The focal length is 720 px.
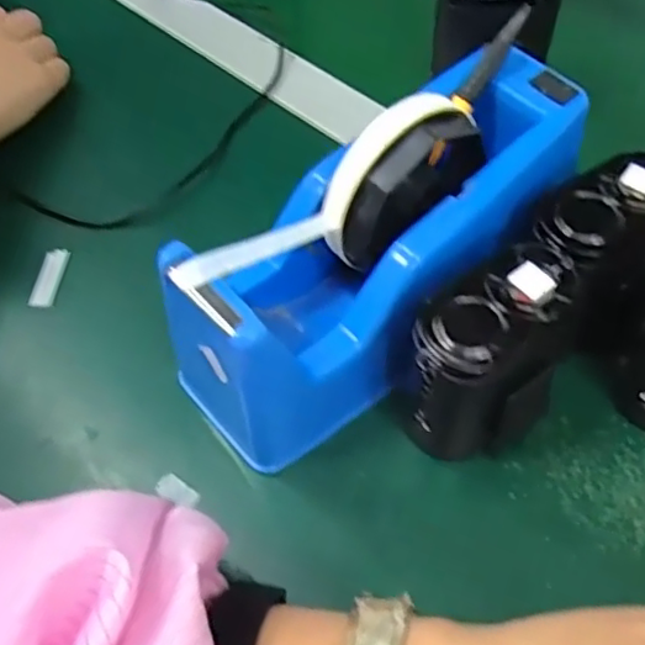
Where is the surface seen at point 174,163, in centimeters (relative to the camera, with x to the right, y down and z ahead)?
(-8.5, -9.2, 42.5)

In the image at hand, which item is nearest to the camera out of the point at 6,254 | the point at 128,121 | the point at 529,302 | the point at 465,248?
the point at 529,302

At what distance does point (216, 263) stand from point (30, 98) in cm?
22.8

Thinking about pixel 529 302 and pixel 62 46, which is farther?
pixel 62 46

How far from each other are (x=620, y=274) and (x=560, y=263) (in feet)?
0.11

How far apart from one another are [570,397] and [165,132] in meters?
0.28

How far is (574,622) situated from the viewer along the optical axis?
225mm

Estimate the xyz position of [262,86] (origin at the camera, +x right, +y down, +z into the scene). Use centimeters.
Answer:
(-3.7, -14.8, 45.8)

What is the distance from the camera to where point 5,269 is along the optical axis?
1.255 feet

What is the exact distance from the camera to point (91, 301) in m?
0.38

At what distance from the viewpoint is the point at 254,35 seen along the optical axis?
1.571 ft

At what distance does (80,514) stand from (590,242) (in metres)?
0.22

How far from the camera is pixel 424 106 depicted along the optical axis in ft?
0.94

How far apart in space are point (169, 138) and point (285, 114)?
0.07m

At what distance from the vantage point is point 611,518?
299 millimetres

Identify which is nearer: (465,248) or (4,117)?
(465,248)

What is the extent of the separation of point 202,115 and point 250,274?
17.9 cm

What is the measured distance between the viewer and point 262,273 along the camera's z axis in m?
0.32

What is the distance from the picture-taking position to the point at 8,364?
0.36 metres

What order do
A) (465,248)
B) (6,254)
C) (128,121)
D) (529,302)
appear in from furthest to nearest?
(128,121), (6,254), (465,248), (529,302)

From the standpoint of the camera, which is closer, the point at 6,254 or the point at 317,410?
the point at 317,410

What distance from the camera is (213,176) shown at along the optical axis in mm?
430

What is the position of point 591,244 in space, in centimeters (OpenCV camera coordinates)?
(10.9, -3.1, 28.8)
